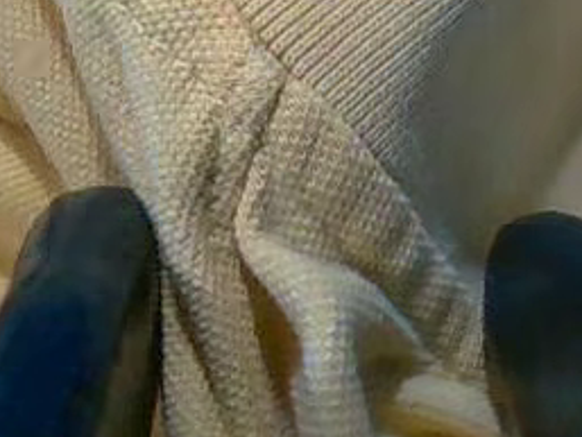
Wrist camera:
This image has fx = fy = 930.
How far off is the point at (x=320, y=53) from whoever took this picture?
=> 8.7 cm.
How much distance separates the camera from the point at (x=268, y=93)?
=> 8.5 cm.
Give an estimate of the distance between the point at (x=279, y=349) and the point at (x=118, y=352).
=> 1.8 cm.
